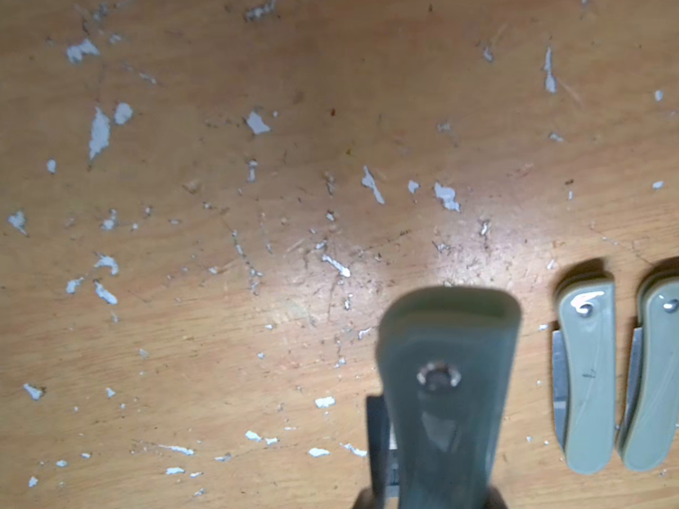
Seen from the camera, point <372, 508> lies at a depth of 7 cm.
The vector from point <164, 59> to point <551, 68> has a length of 11 cm.
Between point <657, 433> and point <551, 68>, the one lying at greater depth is point <657, 433>.
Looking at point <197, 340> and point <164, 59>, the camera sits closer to point <164, 59>.
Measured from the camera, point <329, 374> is 16 cm away.
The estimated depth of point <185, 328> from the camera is 16 cm.
